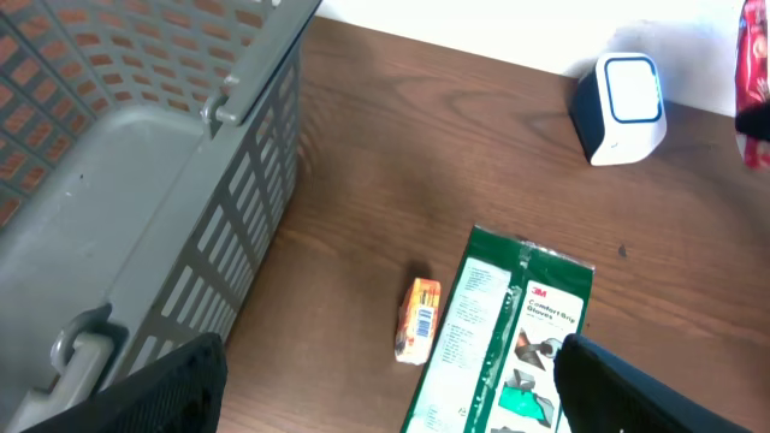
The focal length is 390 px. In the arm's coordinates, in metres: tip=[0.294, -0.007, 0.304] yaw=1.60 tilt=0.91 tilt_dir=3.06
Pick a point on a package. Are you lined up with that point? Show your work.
Package: at (418, 320)
Where the gripper would land if lowered straight down: (339, 389)
Offset right in the image ≈ 0.068 m
Offset up in the image ≈ 0.058 m
Image right, in the arm's axes = (cos(yaw), sin(yaw)) = (cos(1.60), sin(1.60)) = (-0.029, 1.000)
Image up, in the arm's axes = (-sin(yaw), cos(yaw)) = (-1.000, -0.029)
Move = offset right * image right + offset up * image up = 0.068 * (-0.029, 1.000) + 0.058 * (-1.000, -0.029) = (-0.060, 0.066) m
Target = tip + move = (0.294, -0.007) + (-0.060, 0.066) = (0.234, 0.059) m
Length of the move = sqrt((-0.060)^2 + 0.066^2) = 0.089 m
Lined up (within 0.02 m)? 0.089 >= 0.02, so no
